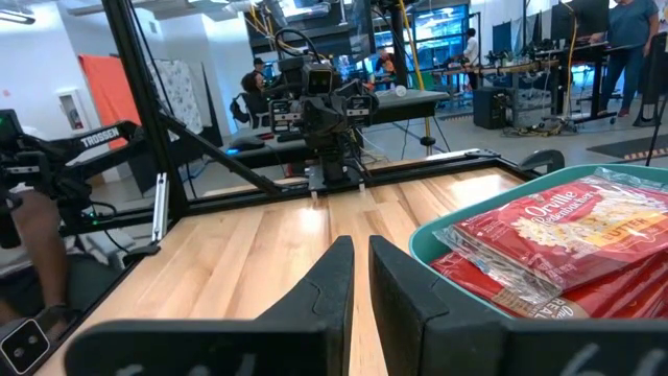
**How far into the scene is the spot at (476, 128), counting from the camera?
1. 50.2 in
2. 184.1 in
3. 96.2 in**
2

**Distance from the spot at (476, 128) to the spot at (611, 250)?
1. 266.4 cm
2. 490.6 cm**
2

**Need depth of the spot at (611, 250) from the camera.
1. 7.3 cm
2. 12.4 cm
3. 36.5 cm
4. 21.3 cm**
4

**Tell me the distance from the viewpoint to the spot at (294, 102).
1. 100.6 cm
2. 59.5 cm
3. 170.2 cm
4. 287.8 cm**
2

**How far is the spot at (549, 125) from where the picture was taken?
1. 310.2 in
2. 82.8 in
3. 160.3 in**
3

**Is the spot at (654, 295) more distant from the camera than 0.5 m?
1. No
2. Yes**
1

